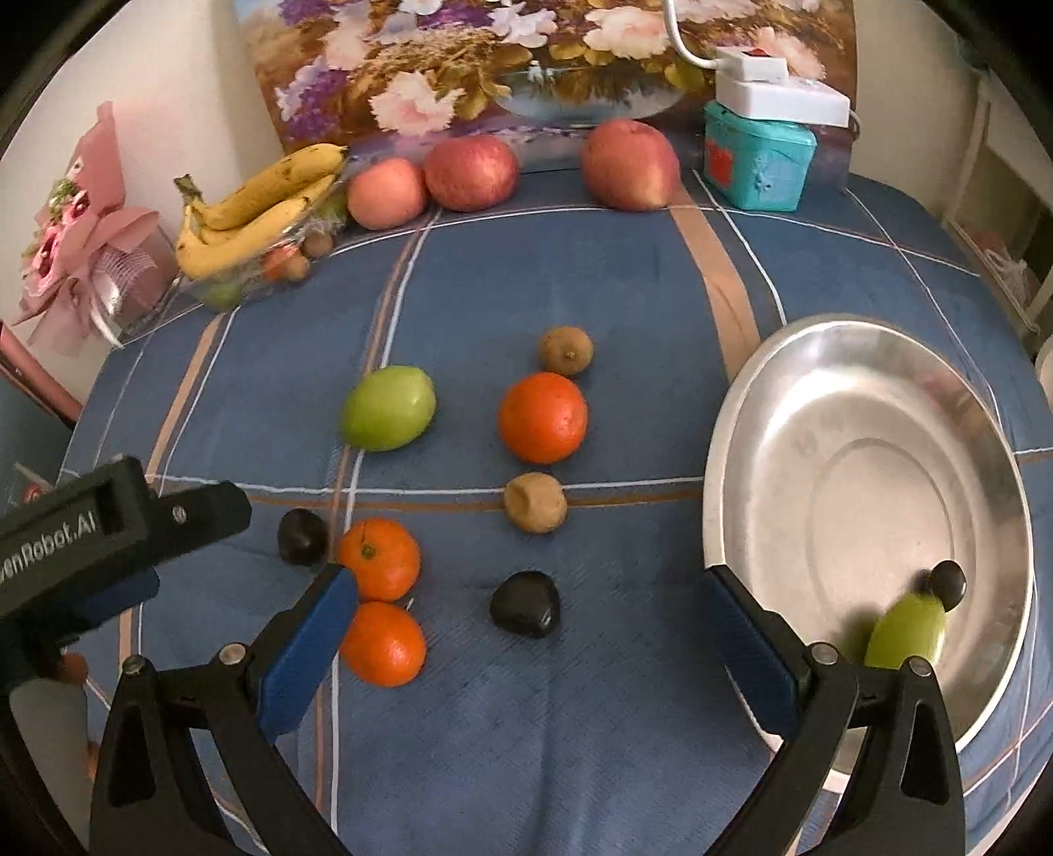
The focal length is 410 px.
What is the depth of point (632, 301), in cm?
20.7
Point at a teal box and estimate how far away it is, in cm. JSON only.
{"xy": [758, 162], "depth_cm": 20.4}
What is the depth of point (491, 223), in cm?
26.6
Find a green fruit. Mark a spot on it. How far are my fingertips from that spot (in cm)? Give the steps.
Where the fingertips would meet: pixel (528, 563), depth: about 12.9 cm
Green fruit: pixel (389, 408), depth: about 17.2 cm
Forward = object depth - fingertip depth = 17.2 - 12.9 = 4.3 cm
Right of the fingertips: about -6.1 cm
Down from the fingertips: about -5.6 cm
Straight-line distance = sqrt(forward^2 + right^2 + down^2) = sqrt(4.3^2 + (-6.1)^2 + (-5.6)^2) = 9.3 cm
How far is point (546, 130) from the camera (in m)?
0.272
